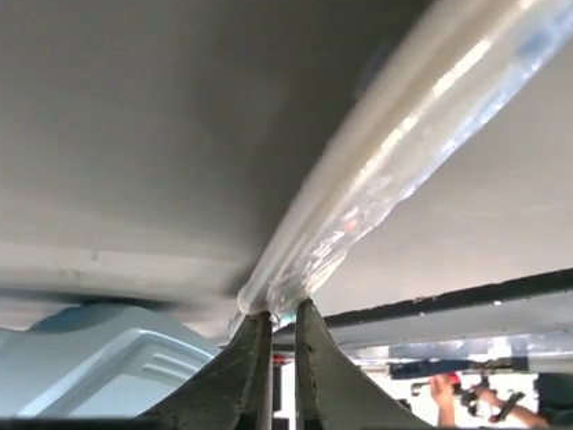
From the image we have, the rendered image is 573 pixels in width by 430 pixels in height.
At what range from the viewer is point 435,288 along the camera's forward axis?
21.4 centimetres

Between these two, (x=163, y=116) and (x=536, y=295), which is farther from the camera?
(x=536, y=295)

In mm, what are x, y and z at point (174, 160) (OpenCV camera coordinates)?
(-18, -9, 87)

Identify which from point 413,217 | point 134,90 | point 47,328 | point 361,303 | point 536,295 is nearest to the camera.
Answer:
point 134,90

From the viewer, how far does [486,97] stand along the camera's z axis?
0.215 ft

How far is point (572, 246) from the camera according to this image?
144 millimetres

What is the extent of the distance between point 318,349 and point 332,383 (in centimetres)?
1.5

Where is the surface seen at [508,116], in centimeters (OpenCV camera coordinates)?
(3.0, -1.3, 7.2)

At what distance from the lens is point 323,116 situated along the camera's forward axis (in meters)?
0.074

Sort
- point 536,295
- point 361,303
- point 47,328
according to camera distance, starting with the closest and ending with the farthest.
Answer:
point 47,328 < point 536,295 < point 361,303

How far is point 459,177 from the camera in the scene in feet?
0.308

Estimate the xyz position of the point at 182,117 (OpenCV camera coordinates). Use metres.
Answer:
(-0.014, -0.013, 0.074)

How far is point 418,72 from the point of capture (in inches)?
2.43

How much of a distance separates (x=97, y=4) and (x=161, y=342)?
0.623 ft

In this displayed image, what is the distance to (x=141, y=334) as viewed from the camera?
0.218 m

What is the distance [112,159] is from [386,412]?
5.7cm

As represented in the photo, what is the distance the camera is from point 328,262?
126mm

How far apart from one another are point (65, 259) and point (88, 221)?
0.044m

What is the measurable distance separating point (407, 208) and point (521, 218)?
2.8 cm

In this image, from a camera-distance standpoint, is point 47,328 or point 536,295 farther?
point 536,295

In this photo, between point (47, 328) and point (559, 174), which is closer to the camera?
point (559, 174)

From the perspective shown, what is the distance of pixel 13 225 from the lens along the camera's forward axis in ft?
0.399

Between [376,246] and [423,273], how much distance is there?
0.047 meters
